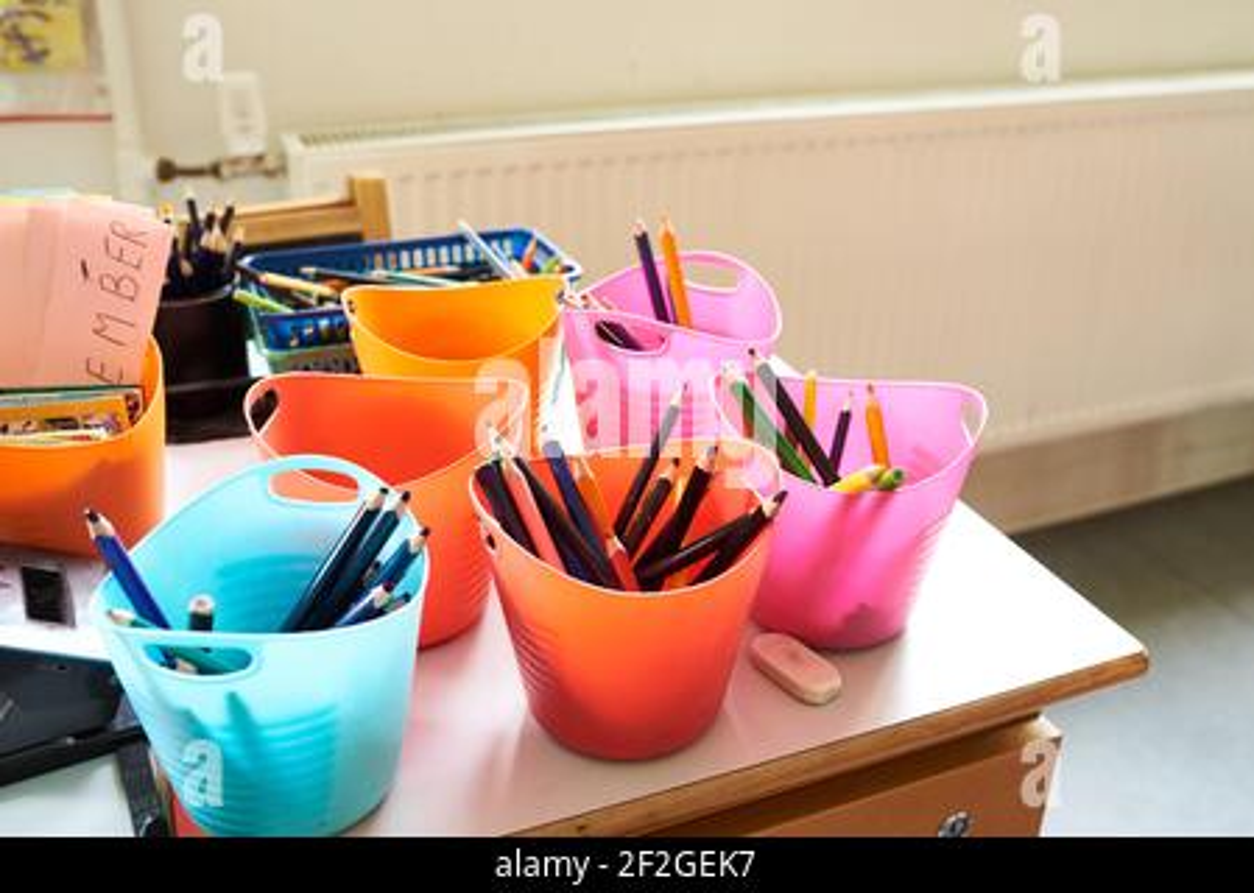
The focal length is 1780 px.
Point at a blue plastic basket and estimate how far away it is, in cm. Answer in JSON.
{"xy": [286, 682], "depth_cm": 79.5}
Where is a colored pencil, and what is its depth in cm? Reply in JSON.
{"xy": [649, 461], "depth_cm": 93.7}
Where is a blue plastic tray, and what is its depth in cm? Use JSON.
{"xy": [378, 260], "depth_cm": 128.5}
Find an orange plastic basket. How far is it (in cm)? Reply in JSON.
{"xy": [632, 634], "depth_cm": 84.6}
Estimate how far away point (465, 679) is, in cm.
95.1
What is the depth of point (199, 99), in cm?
166.7
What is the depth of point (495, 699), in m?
0.936
